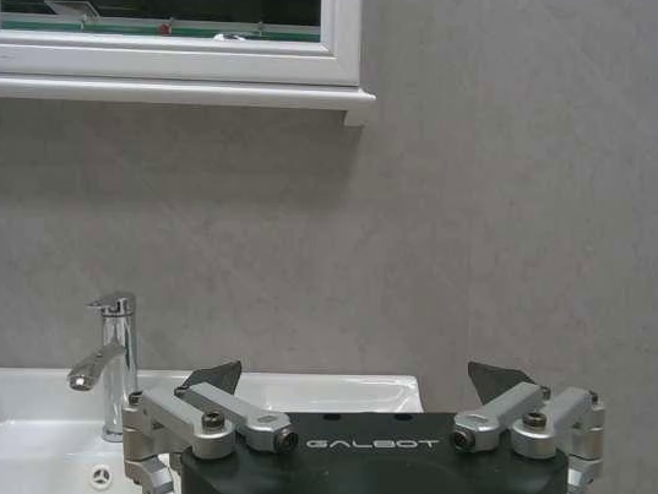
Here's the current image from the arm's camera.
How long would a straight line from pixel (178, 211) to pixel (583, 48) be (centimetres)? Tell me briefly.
~64 cm

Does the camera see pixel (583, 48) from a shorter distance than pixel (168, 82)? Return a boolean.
false

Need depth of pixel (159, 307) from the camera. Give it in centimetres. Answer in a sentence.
It's about 69 cm away.

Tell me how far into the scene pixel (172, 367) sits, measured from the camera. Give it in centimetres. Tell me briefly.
69 cm from the camera.

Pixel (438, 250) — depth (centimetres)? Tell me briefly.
Approximately 70 cm.

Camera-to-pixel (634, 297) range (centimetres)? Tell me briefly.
71 cm.

